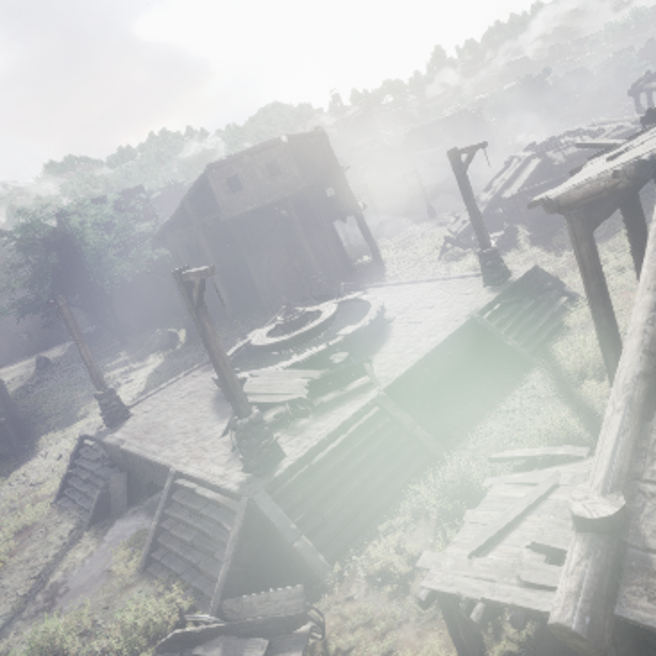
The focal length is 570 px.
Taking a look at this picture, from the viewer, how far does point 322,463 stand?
13.4 metres

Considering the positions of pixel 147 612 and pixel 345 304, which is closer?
pixel 147 612

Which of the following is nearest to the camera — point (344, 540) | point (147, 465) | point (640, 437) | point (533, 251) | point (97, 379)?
point (640, 437)

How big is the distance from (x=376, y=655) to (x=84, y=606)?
25.0ft

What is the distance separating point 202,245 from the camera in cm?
3524

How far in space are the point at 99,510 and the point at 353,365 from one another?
8869 mm

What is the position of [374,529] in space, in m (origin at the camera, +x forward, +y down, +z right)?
(12.55, 4.03, 1.04)

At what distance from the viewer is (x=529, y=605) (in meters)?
7.05

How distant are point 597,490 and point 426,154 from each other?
216 ft

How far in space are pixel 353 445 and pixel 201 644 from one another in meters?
4.66

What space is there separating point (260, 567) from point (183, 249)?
1108 inches

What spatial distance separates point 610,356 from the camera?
10.4 meters

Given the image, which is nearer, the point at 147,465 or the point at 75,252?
the point at 147,465

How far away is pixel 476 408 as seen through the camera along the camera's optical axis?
15221 mm

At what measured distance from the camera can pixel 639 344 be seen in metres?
6.45

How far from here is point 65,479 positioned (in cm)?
2170

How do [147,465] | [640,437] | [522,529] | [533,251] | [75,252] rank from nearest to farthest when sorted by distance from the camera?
[640,437], [522,529], [147,465], [533,251], [75,252]

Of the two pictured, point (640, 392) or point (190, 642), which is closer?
point (640, 392)

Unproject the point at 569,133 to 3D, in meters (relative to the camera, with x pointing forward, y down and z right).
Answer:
(34.74, -12.83, 15.97)

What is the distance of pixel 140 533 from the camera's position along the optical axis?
53.9 feet

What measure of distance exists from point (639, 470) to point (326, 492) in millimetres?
7945

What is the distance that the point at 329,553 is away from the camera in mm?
12153

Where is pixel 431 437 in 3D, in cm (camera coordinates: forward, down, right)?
(1394, 249, 251)
